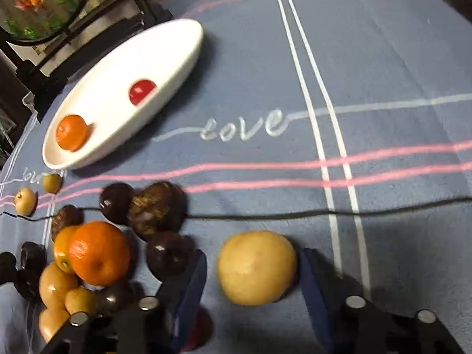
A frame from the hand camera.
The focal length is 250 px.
More than 3 inches wide: is that true of the big yellow fruit? (Y/N)
Answer:
N
